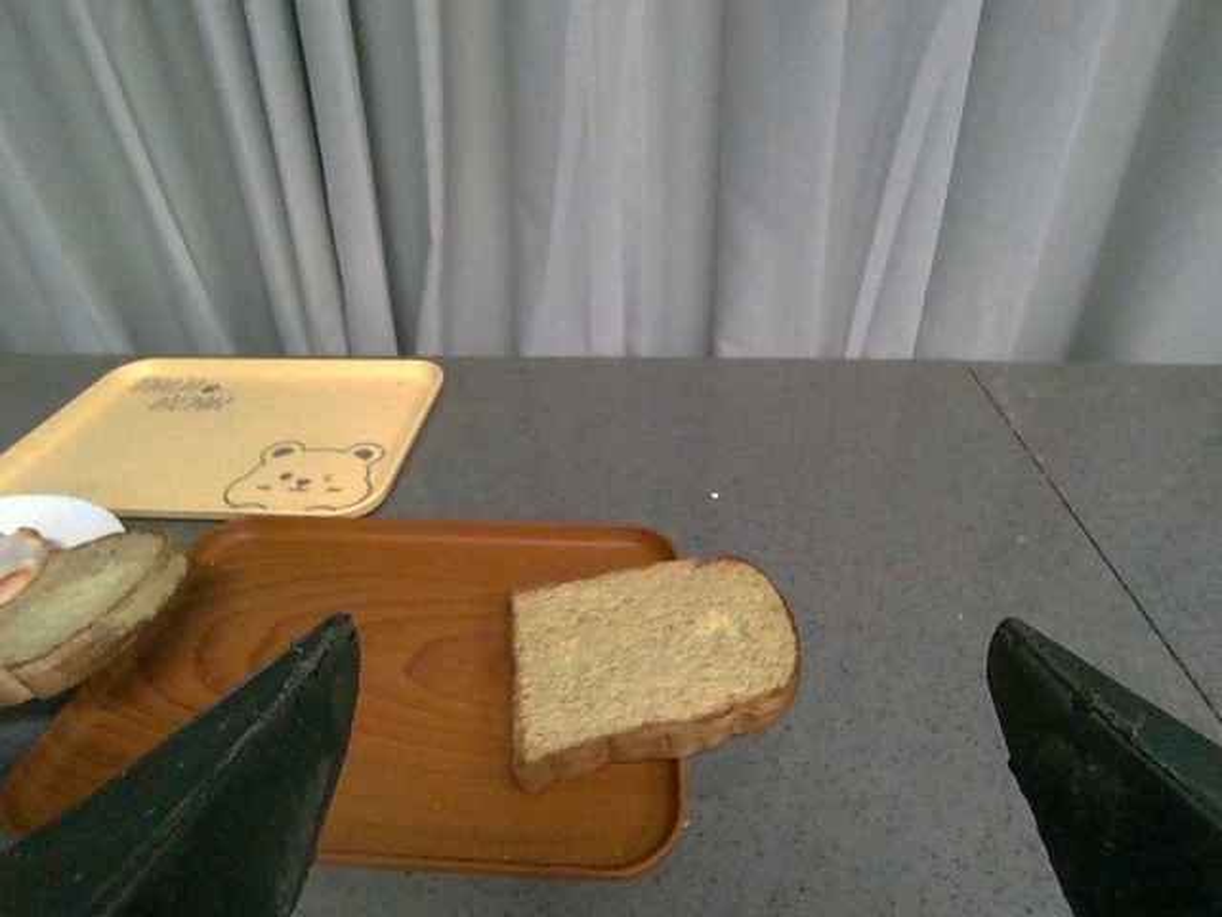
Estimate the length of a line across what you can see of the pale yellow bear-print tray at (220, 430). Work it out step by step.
Actual span ≈ 32.1 cm
Edges: (22, 437), (415, 441)
Span in pixels = √((415 − 22)² + (441 − 437)²) = 393 px
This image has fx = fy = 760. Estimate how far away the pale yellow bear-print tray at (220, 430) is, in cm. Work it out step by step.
Distance = focal length × actual span / span in pixels = 760 × 32.1 / 393 = 62.1 cm
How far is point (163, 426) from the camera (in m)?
0.631
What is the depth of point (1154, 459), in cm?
57.6
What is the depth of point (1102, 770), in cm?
7.8
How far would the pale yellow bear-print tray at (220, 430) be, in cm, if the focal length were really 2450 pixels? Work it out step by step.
Distance = focal length × actual span / span in pixels = 2450 × 32.1 / 393 = 200.1 cm
